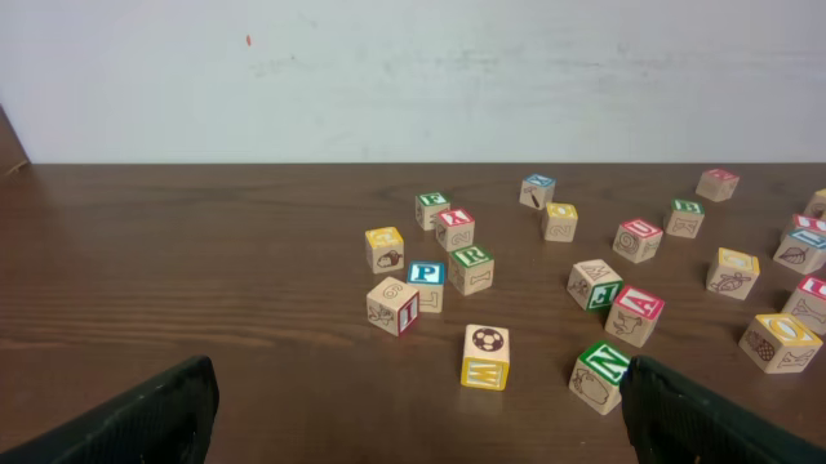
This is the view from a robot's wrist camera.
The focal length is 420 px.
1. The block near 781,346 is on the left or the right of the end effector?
Right.
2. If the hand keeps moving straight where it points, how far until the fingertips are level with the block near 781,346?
15.3 cm.
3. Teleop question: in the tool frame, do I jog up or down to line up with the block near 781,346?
Down.
